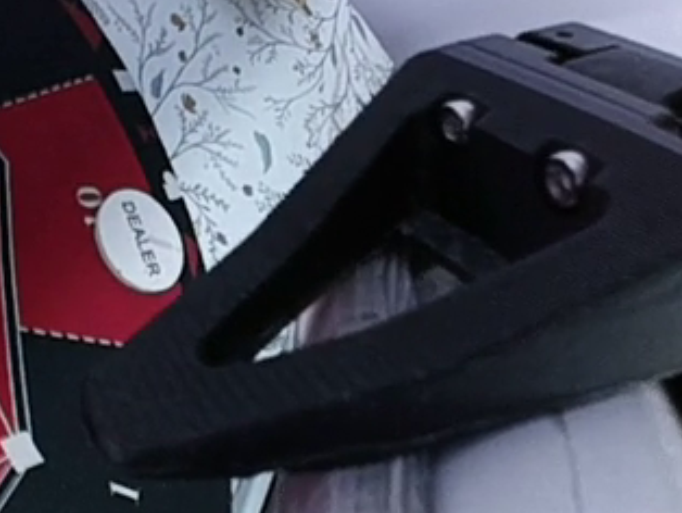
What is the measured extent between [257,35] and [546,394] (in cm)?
43.3

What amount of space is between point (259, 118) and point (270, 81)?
3.9 cm

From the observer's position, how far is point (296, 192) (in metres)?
0.105

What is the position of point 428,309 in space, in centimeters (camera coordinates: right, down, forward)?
(1.0, 0.6, 8.0)

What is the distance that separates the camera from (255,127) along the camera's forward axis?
0.429 meters

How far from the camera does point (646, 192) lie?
8.0cm

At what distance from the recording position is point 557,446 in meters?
0.077

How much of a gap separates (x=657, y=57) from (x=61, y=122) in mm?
265

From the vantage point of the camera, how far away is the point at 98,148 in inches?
12.47

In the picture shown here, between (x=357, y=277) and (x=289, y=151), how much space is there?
0.350 meters

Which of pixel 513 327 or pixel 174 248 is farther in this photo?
pixel 174 248

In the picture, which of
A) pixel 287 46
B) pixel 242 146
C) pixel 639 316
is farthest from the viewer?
pixel 287 46

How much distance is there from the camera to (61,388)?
257 millimetres

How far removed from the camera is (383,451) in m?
0.079

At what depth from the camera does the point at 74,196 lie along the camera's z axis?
0.970ft

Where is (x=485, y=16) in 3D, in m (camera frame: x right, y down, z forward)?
(0.139, -0.229, 0.674)

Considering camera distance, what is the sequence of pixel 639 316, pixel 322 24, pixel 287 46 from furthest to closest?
pixel 322 24 > pixel 287 46 > pixel 639 316

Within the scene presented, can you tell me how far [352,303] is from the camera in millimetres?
105

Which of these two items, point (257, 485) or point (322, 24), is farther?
point (322, 24)

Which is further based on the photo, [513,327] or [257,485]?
[257,485]

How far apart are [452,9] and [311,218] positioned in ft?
2.061

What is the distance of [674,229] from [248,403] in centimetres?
5.0

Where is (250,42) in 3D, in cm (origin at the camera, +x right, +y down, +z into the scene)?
(-5.8, -13.7, 46.1)
